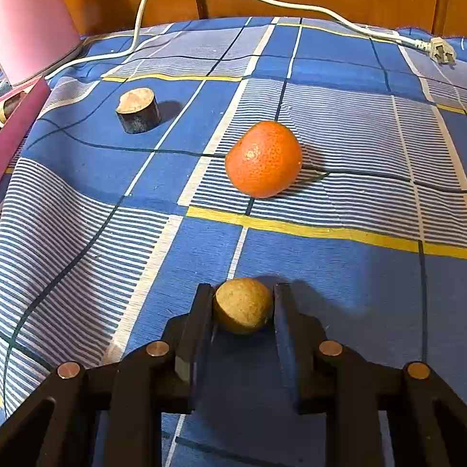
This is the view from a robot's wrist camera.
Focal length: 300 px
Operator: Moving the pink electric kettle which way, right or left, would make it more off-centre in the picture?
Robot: Left
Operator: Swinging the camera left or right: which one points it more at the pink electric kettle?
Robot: Left
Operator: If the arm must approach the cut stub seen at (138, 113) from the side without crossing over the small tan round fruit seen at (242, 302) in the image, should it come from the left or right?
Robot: Left
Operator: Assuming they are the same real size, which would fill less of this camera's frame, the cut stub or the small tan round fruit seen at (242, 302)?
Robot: The cut stub
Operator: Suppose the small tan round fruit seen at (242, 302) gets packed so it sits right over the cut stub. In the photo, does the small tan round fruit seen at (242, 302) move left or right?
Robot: Left
